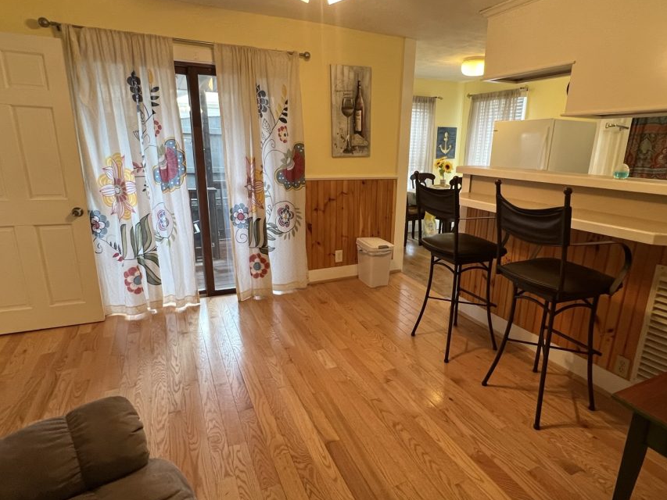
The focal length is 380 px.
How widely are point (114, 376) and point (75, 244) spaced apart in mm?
1072

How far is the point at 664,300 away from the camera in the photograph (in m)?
1.78

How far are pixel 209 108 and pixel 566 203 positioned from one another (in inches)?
111

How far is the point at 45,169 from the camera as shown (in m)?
2.67

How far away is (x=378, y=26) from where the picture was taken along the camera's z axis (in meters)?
3.27

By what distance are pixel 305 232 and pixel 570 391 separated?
2439 mm

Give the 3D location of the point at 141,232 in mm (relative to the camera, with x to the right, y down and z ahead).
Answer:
(-1454, -131, 3008)

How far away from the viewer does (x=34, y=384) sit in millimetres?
2241

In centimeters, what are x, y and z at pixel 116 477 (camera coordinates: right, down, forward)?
(-60, 64, 109)

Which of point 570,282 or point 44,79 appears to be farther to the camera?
point 44,79

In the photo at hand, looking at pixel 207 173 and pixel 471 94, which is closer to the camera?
pixel 207 173

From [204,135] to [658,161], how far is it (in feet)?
11.2

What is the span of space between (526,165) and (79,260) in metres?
4.16

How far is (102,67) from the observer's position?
2728 millimetres

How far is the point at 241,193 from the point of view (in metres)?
3.28

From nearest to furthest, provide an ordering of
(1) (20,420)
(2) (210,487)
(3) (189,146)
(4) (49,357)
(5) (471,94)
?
(2) (210,487) < (1) (20,420) < (4) (49,357) < (3) (189,146) < (5) (471,94)

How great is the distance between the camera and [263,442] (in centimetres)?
178

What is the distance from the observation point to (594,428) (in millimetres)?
1787

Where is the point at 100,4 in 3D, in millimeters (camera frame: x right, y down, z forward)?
(-1563, -1663, 2726)

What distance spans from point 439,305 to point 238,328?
170cm

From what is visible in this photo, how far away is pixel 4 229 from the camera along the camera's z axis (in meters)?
2.67

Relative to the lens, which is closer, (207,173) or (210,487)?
(210,487)

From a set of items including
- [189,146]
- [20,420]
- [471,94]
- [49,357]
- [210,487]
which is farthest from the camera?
[471,94]
